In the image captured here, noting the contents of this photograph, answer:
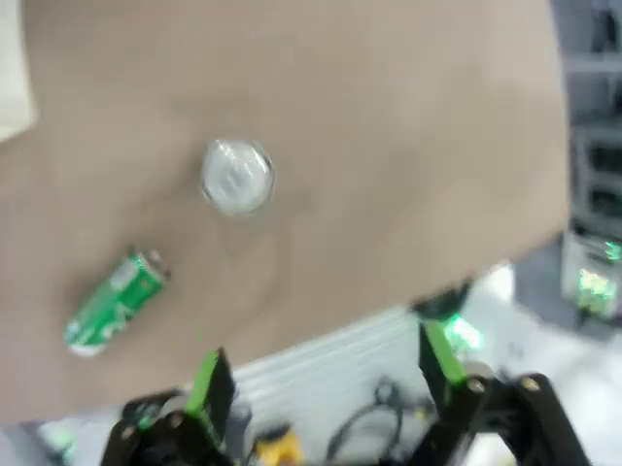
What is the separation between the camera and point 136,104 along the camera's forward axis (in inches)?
12.01

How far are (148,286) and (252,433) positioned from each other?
44.0 cm

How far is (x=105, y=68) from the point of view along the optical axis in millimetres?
282

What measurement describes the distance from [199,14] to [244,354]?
398 millimetres

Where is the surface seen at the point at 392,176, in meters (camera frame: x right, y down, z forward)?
(0.115, -0.085, 0.451)

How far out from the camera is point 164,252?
1.155 ft

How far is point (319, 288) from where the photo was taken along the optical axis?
0.44 m

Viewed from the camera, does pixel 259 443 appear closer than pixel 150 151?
No

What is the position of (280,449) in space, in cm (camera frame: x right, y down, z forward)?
(-4.8, 40.6, 59.9)

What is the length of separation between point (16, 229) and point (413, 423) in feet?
2.69

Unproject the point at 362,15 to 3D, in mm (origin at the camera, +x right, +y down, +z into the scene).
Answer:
(73, -286, 380)

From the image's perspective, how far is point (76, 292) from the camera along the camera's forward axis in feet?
1.04

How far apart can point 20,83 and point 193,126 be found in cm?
19.6

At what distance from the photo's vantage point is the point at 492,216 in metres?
0.56

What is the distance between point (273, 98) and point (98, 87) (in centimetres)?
18.7

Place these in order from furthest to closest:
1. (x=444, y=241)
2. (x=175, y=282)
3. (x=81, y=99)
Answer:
(x=444, y=241)
(x=175, y=282)
(x=81, y=99)

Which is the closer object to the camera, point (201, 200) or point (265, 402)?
point (201, 200)

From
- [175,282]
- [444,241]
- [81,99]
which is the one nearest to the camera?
[81,99]

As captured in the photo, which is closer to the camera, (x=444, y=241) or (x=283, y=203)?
(x=283, y=203)

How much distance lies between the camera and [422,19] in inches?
16.33

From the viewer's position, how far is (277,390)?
0.61m

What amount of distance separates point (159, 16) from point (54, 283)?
0.985ft

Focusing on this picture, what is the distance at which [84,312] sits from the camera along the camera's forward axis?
309 millimetres
